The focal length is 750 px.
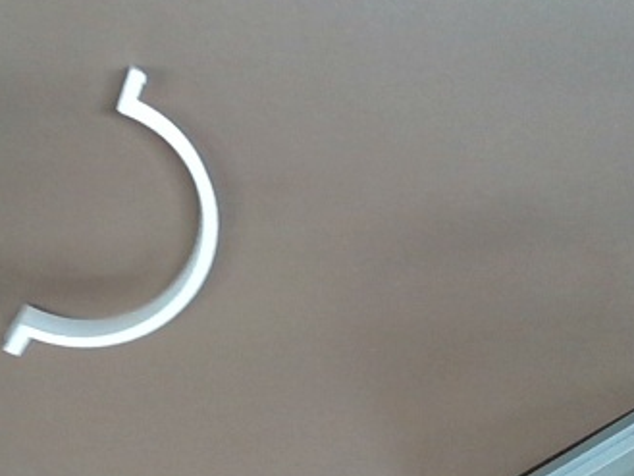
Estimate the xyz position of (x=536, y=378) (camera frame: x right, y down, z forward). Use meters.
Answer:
(0.163, 0.107, 0.580)

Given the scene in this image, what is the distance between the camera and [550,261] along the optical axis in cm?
55.0

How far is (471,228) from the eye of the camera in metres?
0.526

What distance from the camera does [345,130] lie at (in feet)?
1.580

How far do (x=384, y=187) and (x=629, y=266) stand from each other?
199 millimetres

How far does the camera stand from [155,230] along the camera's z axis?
18.48 inches

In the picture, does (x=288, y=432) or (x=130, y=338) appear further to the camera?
(x=288, y=432)

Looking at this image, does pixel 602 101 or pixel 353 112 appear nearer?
pixel 353 112

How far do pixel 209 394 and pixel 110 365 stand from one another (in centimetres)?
7.3

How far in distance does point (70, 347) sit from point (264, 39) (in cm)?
23.4

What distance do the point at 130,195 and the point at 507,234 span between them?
0.258 meters

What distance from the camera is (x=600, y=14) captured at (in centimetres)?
50.0

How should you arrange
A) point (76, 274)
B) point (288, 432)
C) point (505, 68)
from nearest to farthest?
1. point (76, 274)
2. point (505, 68)
3. point (288, 432)

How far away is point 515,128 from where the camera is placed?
0.510 m

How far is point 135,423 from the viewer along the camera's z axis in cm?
50.9

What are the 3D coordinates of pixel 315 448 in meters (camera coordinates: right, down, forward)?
(-0.002, 0.157, 0.552)

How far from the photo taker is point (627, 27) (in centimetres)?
50.7

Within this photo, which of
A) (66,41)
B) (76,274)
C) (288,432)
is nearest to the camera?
(66,41)

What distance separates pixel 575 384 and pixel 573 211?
14.1 centimetres

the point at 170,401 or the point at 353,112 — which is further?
the point at 170,401

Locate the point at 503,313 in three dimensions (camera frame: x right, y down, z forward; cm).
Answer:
(13.2, 5.5, 55.4)

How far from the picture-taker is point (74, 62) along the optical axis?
0.426 m

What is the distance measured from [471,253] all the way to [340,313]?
0.324 feet
